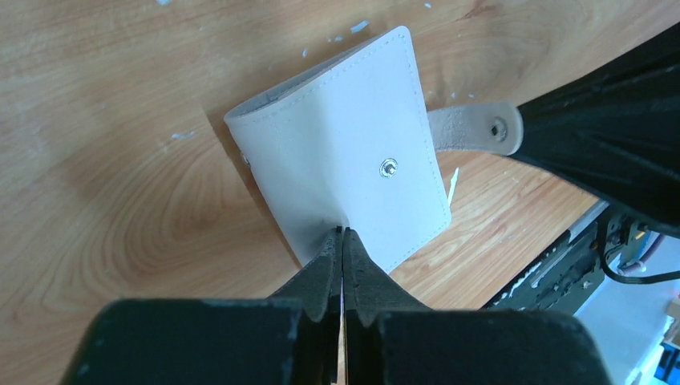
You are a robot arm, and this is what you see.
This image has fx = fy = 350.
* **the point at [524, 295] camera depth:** 11.7 inches
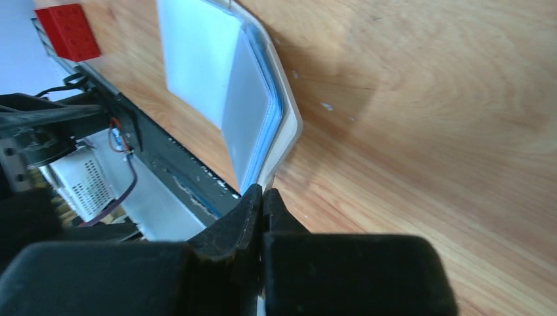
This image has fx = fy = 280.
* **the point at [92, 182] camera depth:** 32.9 inches
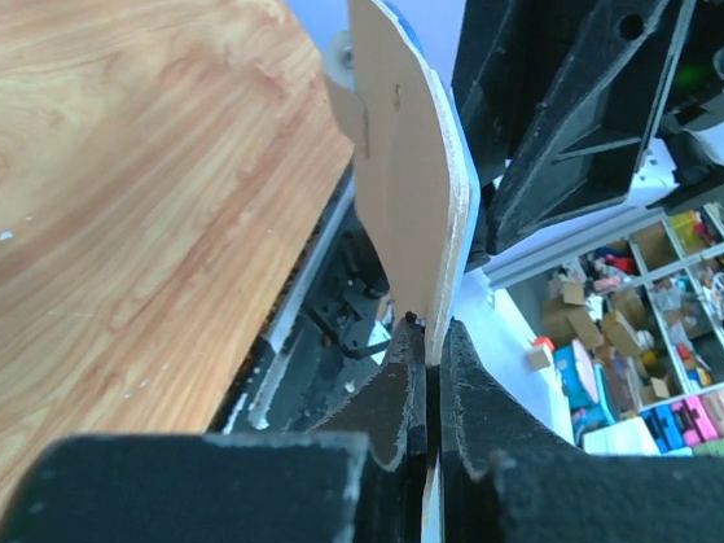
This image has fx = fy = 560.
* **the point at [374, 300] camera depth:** 20.3 inches
